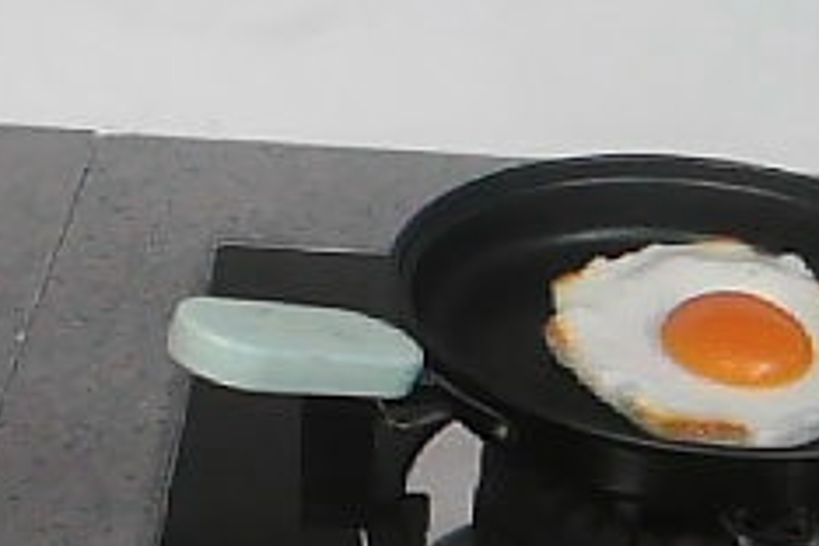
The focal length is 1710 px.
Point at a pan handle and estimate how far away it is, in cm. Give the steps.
Location: (229, 341)
Endpoints: (168, 337), (422, 362)
Span in the image = sqrt((422 - 168)^2 + (362 - 337)^2) = 255 px
Actual span ≈ 6.1 cm
Distance from the camera = focal length * actual span / span in the image = 1710 * 6.1 / 255 = 40.9 cm
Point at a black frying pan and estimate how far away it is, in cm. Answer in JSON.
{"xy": [477, 260], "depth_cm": 49.8}
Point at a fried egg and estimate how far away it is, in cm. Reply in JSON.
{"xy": [712, 341], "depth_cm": 46.0}
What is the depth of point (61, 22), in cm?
71.8
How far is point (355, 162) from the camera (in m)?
0.728
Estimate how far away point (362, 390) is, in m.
0.395
